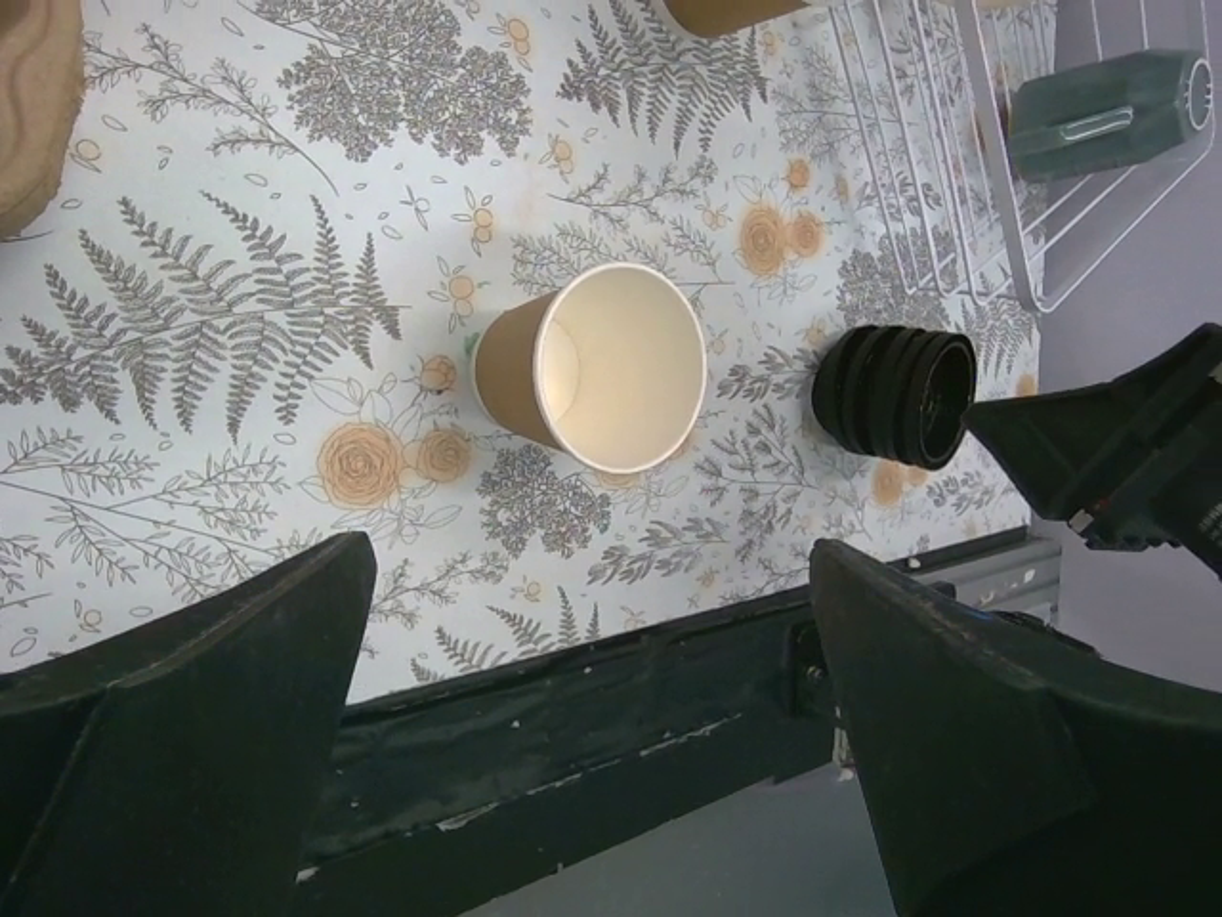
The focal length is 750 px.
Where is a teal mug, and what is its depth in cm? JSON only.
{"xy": [1114, 113], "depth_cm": 52.8}
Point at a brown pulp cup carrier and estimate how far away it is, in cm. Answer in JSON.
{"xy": [41, 29], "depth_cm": 21.2}
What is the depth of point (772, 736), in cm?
53.1
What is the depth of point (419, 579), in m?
0.37
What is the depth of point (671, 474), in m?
0.45
